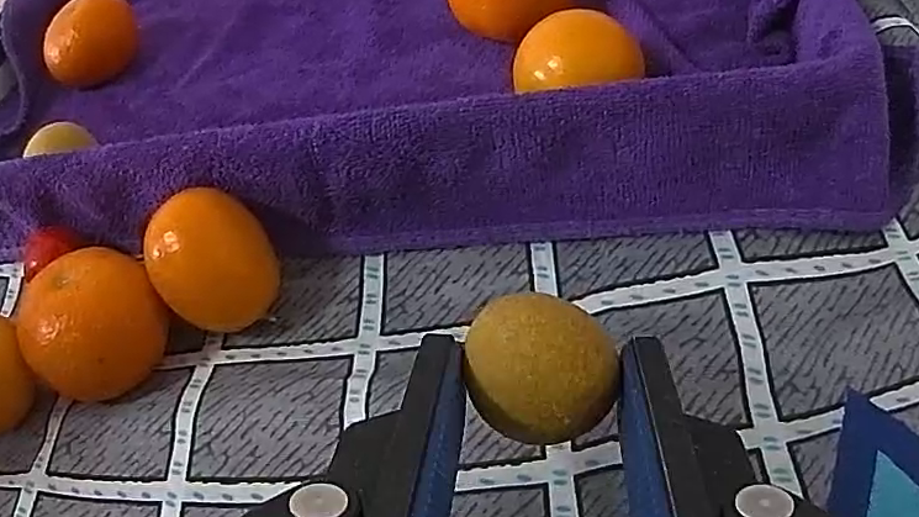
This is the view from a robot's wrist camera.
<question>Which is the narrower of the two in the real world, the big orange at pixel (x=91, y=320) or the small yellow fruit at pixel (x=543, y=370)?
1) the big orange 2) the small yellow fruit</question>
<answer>2</answer>
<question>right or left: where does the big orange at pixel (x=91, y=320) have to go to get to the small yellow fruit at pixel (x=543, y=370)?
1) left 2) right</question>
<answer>2</answer>
